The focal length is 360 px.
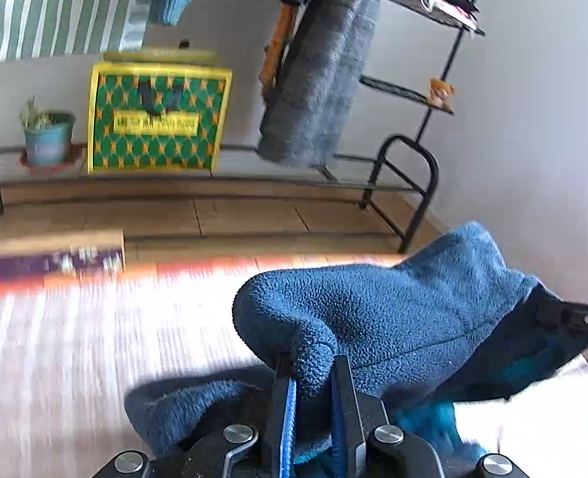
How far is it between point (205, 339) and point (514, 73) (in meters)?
1.47

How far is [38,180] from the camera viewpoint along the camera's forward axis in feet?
2.34

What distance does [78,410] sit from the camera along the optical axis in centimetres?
25.8

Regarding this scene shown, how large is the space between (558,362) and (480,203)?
132.3cm

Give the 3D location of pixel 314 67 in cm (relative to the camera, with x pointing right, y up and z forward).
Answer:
(4.0, 37.6, 71.5)

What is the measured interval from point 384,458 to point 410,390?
0.07m

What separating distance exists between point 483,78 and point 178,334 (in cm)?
152.5

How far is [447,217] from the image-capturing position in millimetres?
1509

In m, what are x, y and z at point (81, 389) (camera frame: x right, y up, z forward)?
(-0.208, -0.138, 0.277)

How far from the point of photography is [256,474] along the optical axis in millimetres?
60

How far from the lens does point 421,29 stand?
1191 millimetres

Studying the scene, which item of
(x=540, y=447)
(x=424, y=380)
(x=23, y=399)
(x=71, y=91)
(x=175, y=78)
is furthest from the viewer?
(x=71, y=91)

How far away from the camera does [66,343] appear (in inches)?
12.35

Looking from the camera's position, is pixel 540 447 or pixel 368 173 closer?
pixel 540 447

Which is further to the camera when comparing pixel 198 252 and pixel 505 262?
pixel 505 262

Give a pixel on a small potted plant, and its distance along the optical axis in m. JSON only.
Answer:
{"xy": [46, 135], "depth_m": 0.692}

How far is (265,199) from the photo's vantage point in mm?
1310

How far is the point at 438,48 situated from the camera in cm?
125.0
